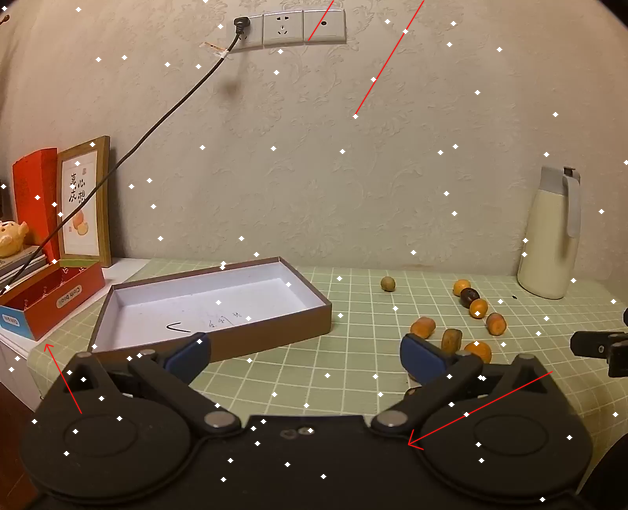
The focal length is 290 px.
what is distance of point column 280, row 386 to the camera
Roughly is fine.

Approx. 0.31 meters.

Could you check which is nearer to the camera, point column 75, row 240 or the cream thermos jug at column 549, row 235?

The cream thermos jug at column 549, row 235.

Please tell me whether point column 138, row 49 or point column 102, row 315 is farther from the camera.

Point column 138, row 49.

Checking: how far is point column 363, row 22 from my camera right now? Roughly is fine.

Approx. 0.44 meters.

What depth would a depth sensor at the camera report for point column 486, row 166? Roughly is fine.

Approx. 0.52 meters.

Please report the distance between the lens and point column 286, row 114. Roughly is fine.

Approx. 0.54 meters.

